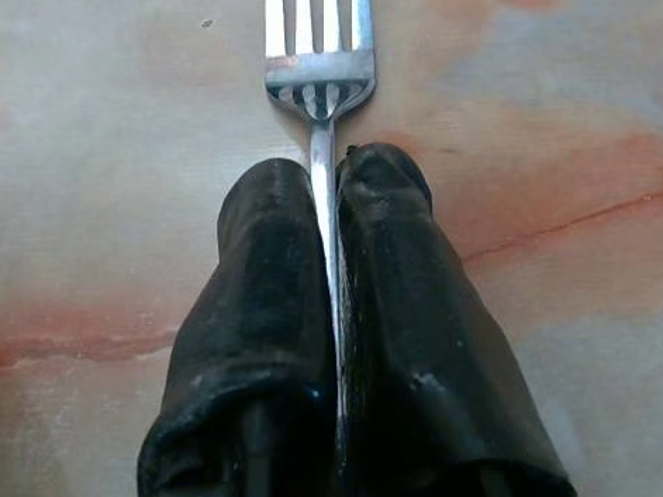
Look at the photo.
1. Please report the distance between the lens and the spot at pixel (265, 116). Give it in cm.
11.5 cm.
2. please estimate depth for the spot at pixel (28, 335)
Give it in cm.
9.2 cm.
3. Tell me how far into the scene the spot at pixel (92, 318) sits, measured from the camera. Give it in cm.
9.3 cm.
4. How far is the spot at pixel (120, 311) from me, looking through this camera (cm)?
9.4 cm.
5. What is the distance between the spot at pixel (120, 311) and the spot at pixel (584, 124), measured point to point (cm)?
9.6 cm.
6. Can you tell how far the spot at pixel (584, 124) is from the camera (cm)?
11.5 cm.
